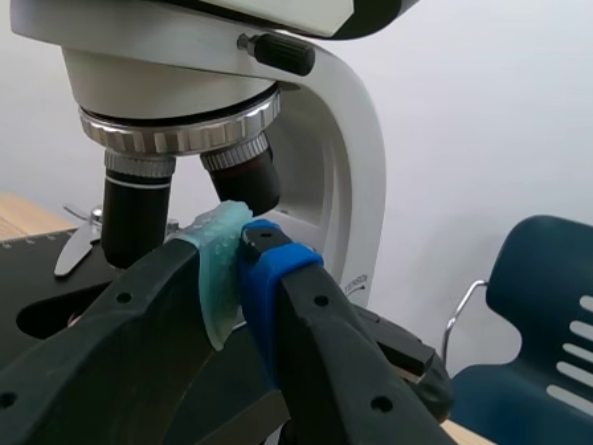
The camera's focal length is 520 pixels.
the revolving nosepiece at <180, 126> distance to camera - 0.152m
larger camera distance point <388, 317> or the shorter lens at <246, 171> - point <388, 317>
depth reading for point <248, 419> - 0.141m
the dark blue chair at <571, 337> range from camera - 1.001m
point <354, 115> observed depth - 0.210m
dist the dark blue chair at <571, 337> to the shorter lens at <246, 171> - 1.020m
